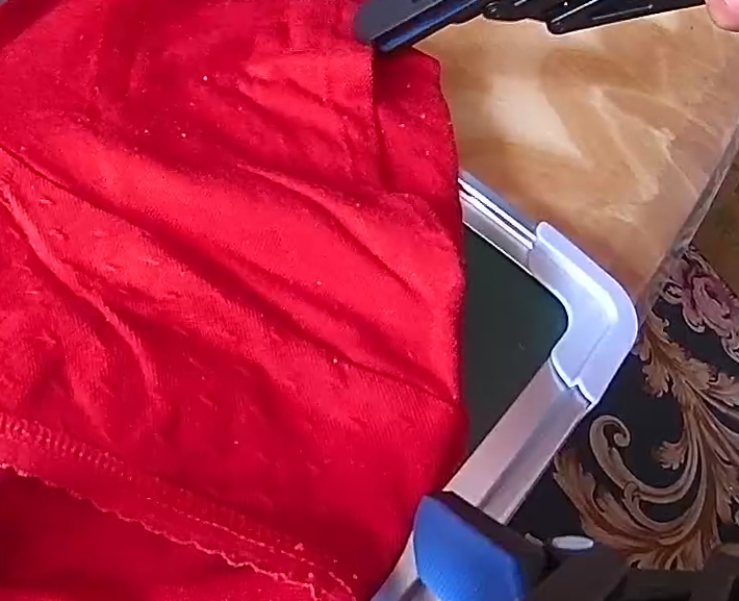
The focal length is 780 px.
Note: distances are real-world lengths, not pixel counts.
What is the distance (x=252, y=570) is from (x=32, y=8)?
19.5cm

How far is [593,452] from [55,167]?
0.750 m

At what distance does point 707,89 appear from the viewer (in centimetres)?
40.2

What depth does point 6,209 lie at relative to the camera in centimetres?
18.0

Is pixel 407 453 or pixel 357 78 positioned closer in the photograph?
pixel 407 453

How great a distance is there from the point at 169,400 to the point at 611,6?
0.656ft

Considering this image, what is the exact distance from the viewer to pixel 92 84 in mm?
216

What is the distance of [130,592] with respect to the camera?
13.6 cm

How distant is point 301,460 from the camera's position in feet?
0.547

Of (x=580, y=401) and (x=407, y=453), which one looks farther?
(x=580, y=401)

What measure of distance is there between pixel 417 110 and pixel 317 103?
3.7cm

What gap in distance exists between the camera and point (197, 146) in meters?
0.212

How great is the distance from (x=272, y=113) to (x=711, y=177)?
0.226 metres

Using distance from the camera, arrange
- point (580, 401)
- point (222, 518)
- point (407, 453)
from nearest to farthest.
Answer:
point (222, 518) → point (407, 453) → point (580, 401)

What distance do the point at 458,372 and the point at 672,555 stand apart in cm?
72.1

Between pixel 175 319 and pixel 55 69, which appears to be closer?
pixel 175 319

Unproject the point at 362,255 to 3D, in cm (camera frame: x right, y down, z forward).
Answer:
(-0.2, -1.1, 19.4)

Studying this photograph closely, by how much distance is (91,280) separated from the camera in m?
0.177

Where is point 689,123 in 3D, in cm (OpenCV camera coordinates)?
(16.7, -8.8, 36.6)

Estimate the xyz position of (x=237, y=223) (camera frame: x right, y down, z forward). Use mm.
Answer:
(-33, -20, 195)

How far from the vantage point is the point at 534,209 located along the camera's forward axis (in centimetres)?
27.9

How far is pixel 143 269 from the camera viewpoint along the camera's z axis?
182 millimetres

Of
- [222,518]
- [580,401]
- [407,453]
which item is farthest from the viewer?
[580,401]
